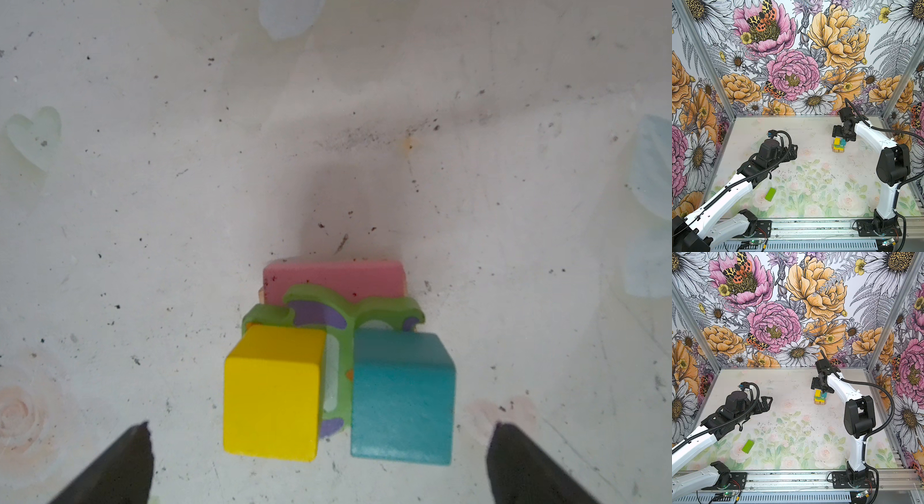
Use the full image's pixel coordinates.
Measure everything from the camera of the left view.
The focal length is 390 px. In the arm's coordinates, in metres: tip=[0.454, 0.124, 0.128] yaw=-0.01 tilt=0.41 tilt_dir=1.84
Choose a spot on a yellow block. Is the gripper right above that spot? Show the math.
Yellow block: pixel (273, 393)
Spot straight below the gripper: (326, 396)
Gap right in the picture ≈ -0.016 m
Gap up in the picture ≈ 0.001 m
Picture right, in the arm's axes = (cos(yaw), sin(yaw)) = (cos(-0.01), sin(-0.01)) = (1.000, -0.010)
Picture up, in the arm's axes = (-sin(yaw), cos(yaw)) = (0.010, 1.000)
Move = gap right * picture right + gap up * picture up = -0.016 * (1.000, -0.010) + 0.001 * (0.010, 1.000) = (-0.016, 0.001) m
Target = tip + move = (0.454, 0.124) + (-0.016, 0.001) = (0.438, 0.125) m
Distance to move = sqrt((-0.016)^2 + 0.001^2) = 0.016 m
Lined up (within 0.02 m)? 0.016 < 0.02, so yes
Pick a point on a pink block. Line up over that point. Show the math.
Pink block: pixel (335, 279)
Spot straight below the gripper: (326, 396)
Gap right in the picture ≈ 0.000 m
Gap up in the picture ≈ 0.025 m
Picture right, in the arm's axes = (cos(yaw), sin(yaw)) = (cos(-0.01), sin(-0.01)) = (1.000, -0.010)
Picture up, in the arm's axes = (-sin(yaw), cos(yaw)) = (0.010, 1.000)
Move = gap right * picture right + gap up * picture up = 0.000 * (1.000, -0.010) + 0.025 * (0.010, 1.000) = (0.000, 0.025) m
Target = tip + move = (0.454, 0.124) + (0.000, 0.025) = (0.454, 0.149) m
Distance to move = sqrt(0.000^2 + 0.025^2) = 0.025 m
Lined up already (within 0.02 m)? 0.025 >= 0.02, so no
